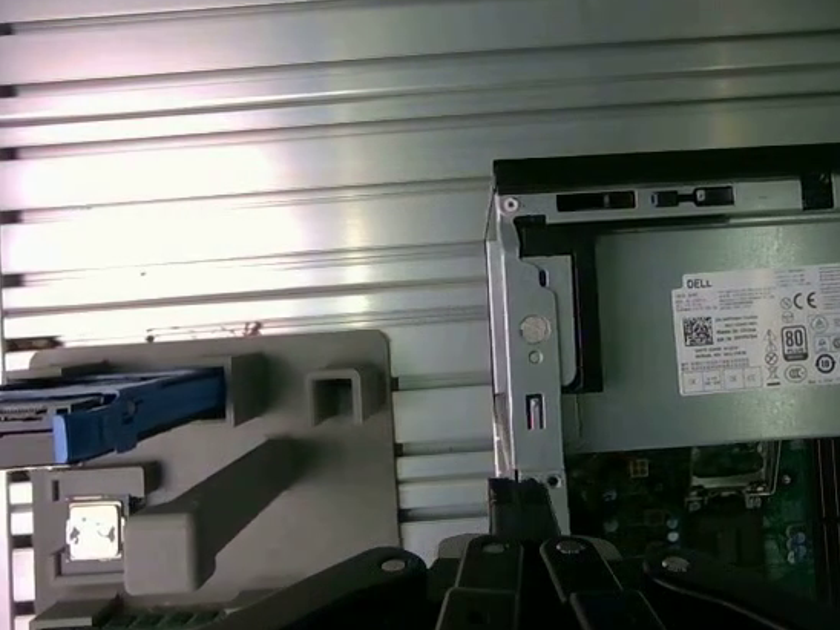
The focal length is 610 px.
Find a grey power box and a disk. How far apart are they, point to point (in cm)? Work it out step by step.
Grey power box: at (754, 337), depth: about 21.2 cm
Disk: at (112, 414), depth: about 22.6 cm
Gap in the image plane: about 23.7 cm
Depth gap = 22.6 - 21.2 = 1.4 cm
Total distance = sqrt(gap in the image plane^2 + depth gap^2) = sqrt(23.7^2 + 1.4^2) = 23.7 cm
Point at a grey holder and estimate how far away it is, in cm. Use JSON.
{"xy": [296, 489], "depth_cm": 36.1}
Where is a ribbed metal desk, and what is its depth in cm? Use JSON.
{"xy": [296, 54], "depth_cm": 37.8}
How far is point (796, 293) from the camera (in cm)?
21.3
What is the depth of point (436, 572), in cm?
11.2
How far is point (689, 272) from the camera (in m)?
0.213
